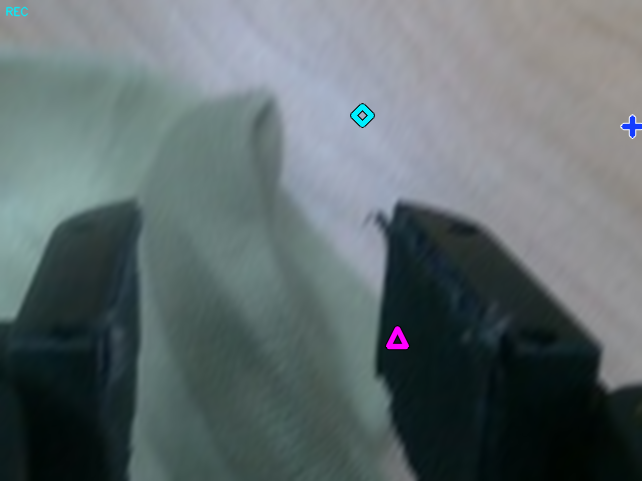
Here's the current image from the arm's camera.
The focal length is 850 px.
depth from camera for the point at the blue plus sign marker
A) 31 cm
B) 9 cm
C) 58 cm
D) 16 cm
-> D
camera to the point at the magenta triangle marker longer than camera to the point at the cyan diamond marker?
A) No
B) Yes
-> A
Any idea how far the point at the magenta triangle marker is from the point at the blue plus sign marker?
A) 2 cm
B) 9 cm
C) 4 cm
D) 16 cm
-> B
